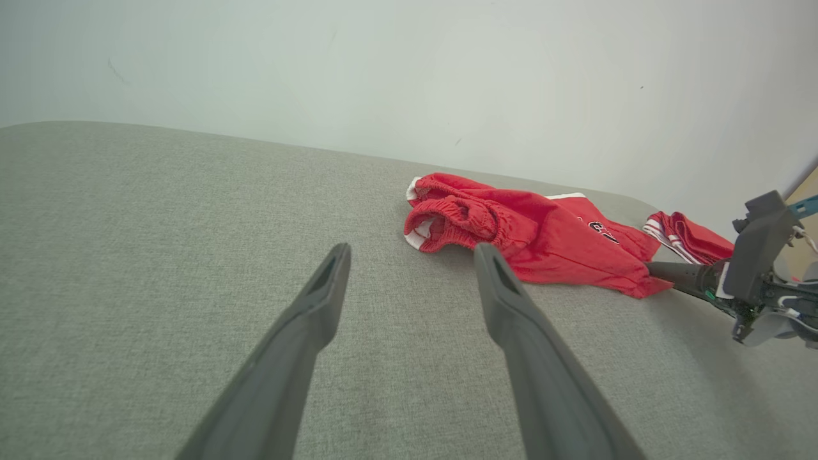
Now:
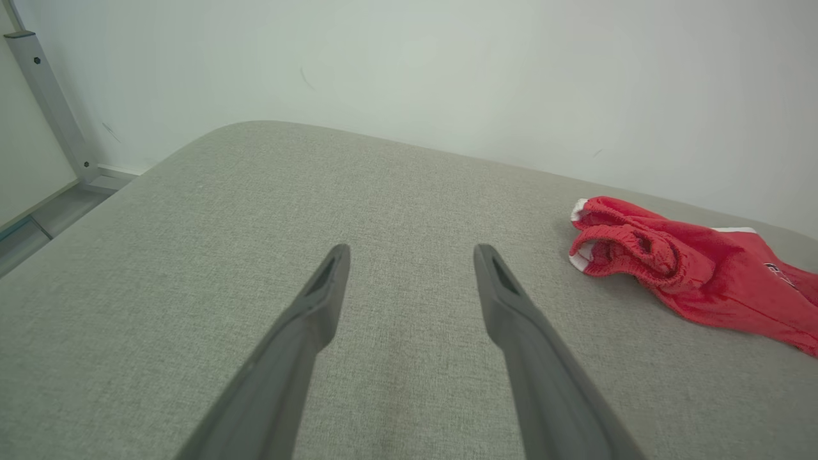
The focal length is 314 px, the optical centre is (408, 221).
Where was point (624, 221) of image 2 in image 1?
[450, 193]
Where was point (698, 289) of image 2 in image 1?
[525, 249]
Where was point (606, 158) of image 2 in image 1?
[463, 147]
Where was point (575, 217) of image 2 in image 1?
[411, 196]
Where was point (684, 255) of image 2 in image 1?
[502, 218]
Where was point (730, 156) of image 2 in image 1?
[563, 138]
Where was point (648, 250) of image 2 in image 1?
[466, 217]
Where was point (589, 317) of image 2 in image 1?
[421, 294]
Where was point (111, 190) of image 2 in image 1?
out of view
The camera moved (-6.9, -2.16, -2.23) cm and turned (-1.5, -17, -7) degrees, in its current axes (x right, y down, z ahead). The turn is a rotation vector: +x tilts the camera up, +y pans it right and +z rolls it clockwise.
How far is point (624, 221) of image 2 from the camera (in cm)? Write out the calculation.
Same point in image 1: (450, 193)
Lens distortion: small
With the camera's turn undone = (450, 193) rotated by (1.5, 17, 7) degrees = (556, 194)
Disparity in x = 556 - 624 = -68 px
Pixels from centre = 556 - 408 = 148 px
Depth = (focal length * move right - pixels from centre * move ahead) / disparity = (314 * (-6.9) - 148 * (-2.23)) / (-68) = (-2166.6 - (-330.04)) / (-68) = -1836.56 / (-68) = 27.0 cm
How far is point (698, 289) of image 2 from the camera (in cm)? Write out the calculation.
Same point in image 1: (525, 249)
Lens distortion: too large to triangulate
Estimated depth: about 24.5 cm
